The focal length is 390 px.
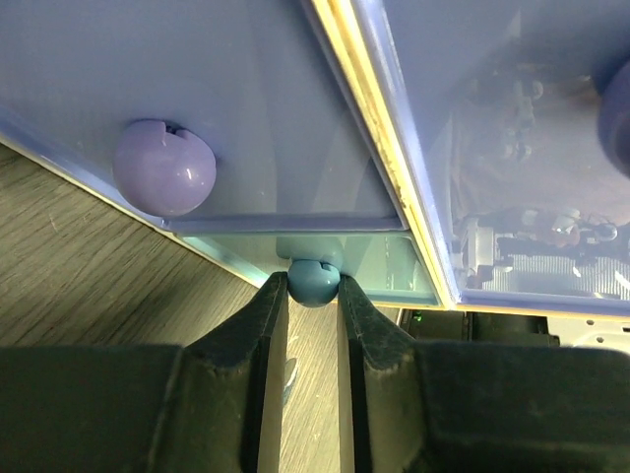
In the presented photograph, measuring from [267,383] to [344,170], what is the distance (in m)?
0.042

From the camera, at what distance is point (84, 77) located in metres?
0.065

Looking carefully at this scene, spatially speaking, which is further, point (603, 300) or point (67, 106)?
point (603, 300)

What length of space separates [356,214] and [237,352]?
0.137ft

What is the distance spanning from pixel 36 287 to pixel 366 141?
0.082 metres

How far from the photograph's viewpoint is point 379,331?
0.090m

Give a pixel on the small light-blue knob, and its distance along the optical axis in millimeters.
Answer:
(313,281), 128 millimeters

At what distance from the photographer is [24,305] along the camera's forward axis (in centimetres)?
8.6

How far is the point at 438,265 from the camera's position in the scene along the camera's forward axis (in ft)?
0.350

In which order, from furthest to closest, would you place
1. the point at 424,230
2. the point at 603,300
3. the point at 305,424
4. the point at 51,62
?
1. the point at 305,424
2. the point at 603,300
3. the point at 424,230
4. the point at 51,62

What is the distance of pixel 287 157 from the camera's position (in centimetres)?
7.6

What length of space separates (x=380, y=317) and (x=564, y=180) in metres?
0.052

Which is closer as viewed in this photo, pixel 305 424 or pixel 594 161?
pixel 594 161

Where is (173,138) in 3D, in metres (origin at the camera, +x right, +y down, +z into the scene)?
(-0.026, -0.018, 0.070)

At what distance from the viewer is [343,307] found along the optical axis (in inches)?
4.28

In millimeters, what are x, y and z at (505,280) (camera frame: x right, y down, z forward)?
(58, 13, 118)

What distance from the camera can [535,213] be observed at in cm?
8.1

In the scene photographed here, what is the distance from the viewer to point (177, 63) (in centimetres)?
5.9
